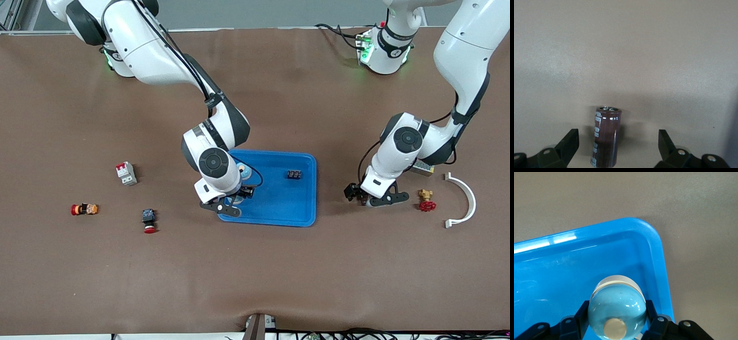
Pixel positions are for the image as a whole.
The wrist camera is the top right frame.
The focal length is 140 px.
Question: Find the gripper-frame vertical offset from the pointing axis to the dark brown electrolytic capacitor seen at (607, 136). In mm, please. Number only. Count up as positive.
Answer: 11

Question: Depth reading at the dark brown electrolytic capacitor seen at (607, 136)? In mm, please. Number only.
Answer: 141

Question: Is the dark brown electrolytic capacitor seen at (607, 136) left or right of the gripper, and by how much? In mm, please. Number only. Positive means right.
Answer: -10

